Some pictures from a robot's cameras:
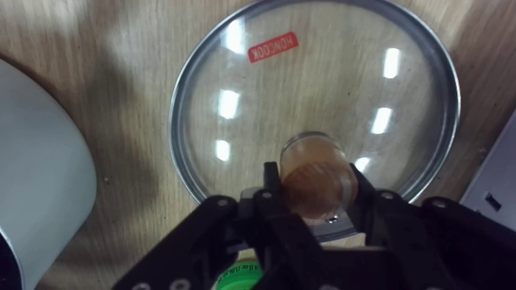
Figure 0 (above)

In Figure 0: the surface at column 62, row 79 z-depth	19 cm
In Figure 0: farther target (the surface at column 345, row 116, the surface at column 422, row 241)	The surface at column 345, row 116
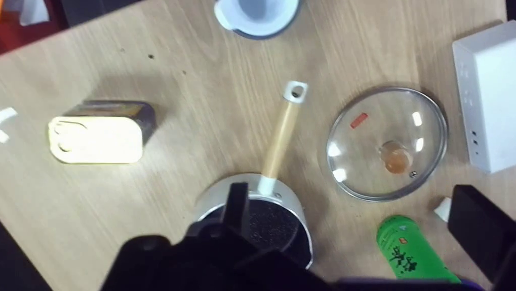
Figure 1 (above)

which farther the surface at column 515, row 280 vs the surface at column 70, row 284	The surface at column 70, row 284
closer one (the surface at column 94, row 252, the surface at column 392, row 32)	The surface at column 392, row 32
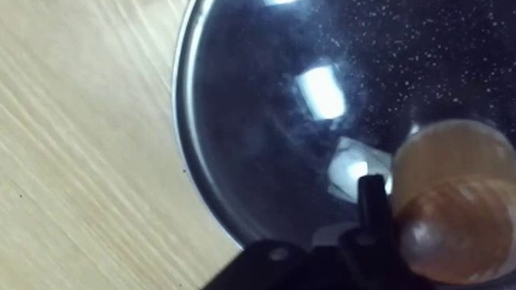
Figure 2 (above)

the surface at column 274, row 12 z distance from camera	18 cm
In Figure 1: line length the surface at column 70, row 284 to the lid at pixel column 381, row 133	52 cm
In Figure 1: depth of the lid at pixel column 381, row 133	51 cm
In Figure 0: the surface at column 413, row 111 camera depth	18 cm
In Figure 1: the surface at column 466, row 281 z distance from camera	60 cm
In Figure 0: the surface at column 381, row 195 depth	13 cm
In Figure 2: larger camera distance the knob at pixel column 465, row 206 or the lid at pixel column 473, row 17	The lid
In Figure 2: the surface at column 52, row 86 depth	31 cm
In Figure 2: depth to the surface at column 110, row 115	32 cm
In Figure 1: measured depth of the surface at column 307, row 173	54 cm
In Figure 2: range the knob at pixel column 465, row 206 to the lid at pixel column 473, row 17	6 cm
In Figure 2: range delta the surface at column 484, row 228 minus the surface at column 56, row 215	-23 cm
